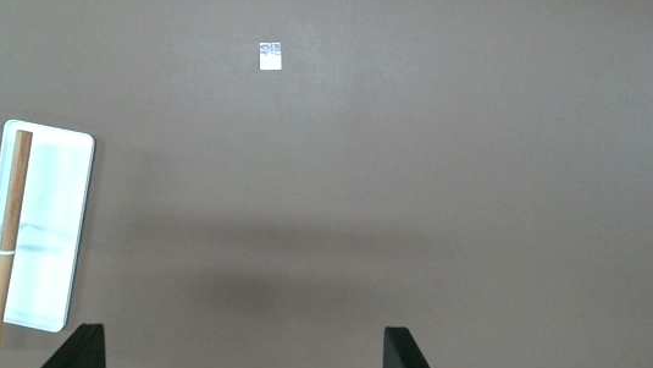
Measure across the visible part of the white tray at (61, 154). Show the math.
Actual size: about 23.7 cm
Edge pixels: (19, 324), (51, 127)
Apparent size = sqrt((51 - 19)^2 + (324 - 127)^2) = 200 px
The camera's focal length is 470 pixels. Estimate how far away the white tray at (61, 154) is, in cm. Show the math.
Depth = focal length * actual size / apparent size = 470 * 23.7 / 200 = 55.7 cm
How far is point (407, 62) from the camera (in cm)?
53.6
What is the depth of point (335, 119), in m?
0.542
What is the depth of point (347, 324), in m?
0.554
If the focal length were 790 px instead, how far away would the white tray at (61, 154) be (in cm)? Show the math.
Depth = focal length * actual size / apparent size = 790 * 23.7 / 200 = 93.6 cm
